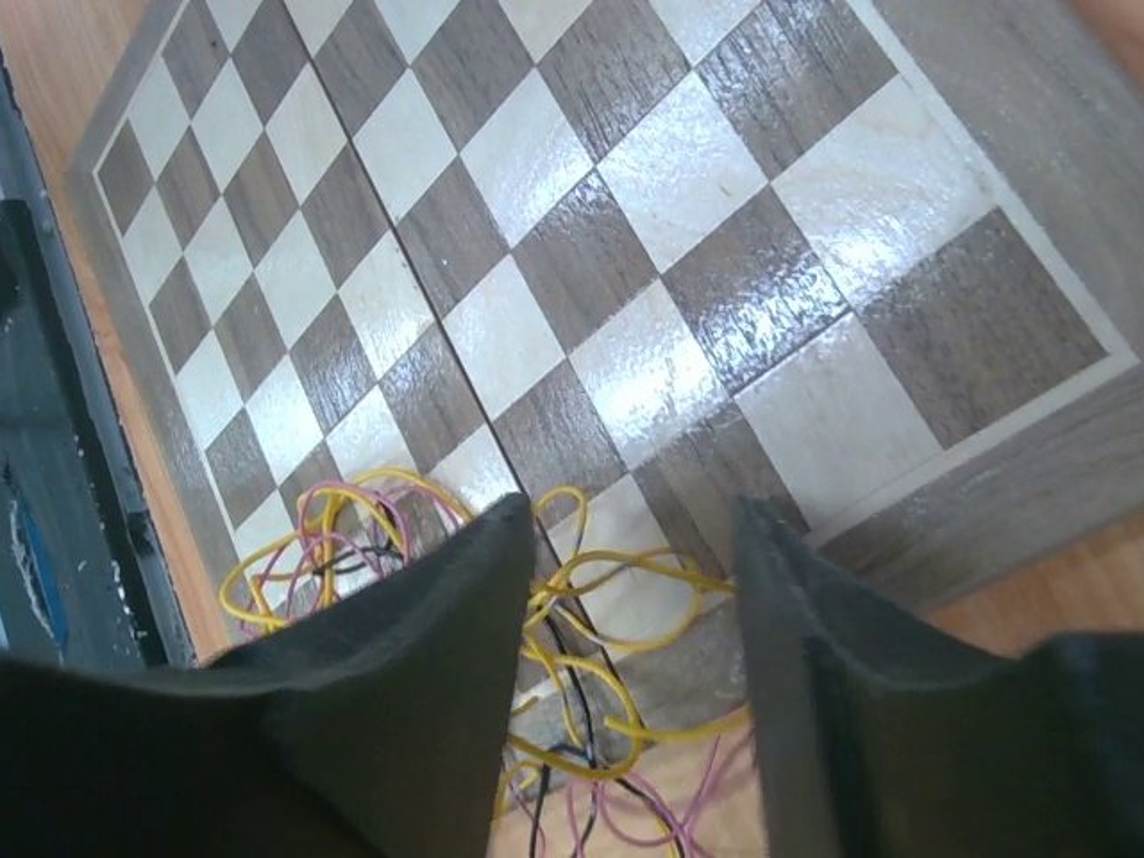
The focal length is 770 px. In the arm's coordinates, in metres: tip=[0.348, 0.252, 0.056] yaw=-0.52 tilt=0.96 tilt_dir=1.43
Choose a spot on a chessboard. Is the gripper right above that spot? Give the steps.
Chessboard: pixel (678, 254)
Spot straight below the gripper: (672, 507)
Gap right in the picture ≈ 0.002 m
Gap up in the picture ≈ 0.054 m
Picture right, in the arm's axes = (cos(yaw), sin(yaw)) = (cos(-0.52), sin(-0.52)) = (0.868, -0.497)
Picture up, in the arm's axes = (-sin(yaw), cos(yaw)) = (0.497, 0.868)
Move = gap right × picture right + gap up × picture up = 0.002 × (0.868, -0.497) + 0.054 × (0.497, 0.868) = (0.029, 0.046) m
Goal = tip + move = (0.348, 0.252) + (0.029, 0.046) = (0.377, 0.298) m
Distance to move = √(0.029² + 0.046²) = 0.054 m
Lined up (within 0.02 m)? 0.054 ≥ 0.02, so no
